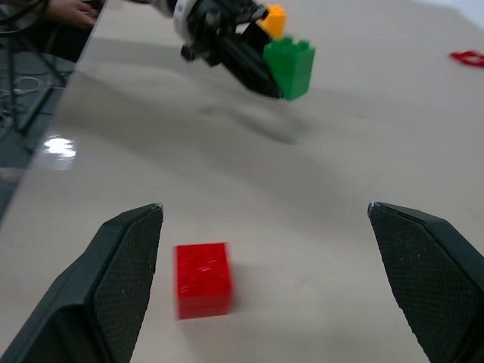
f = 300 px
Q1. Tallying items from right to left across the image, does the red cube at column 202, row 268 get tallied before the green cube at column 290, row 60?
[a] yes
[b] no
A1. b

Q2. Which side of the red cube at column 202, row 268 needs a block so the green cube at column 290, row 60 can't slide sideways into it, right or left, from the camera's view?
[a] left
[b] right
A2. b

